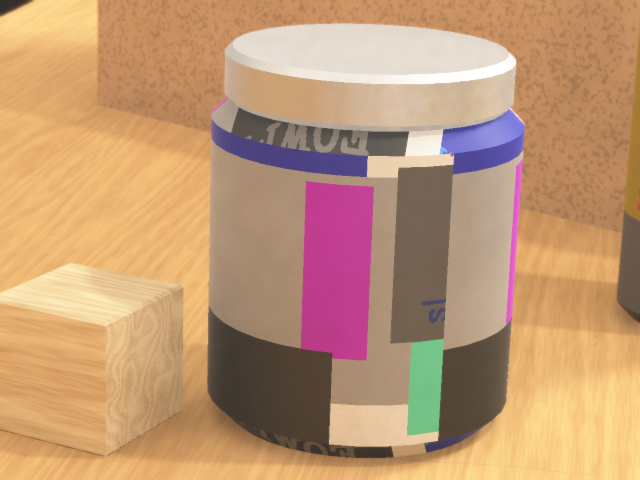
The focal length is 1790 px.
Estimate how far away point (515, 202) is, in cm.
48.8
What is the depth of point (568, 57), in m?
0.707
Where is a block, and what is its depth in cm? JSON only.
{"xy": [90, 357], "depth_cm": 47.3}
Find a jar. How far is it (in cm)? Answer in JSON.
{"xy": [363, 237], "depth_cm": 46.1}
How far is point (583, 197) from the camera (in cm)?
71.5
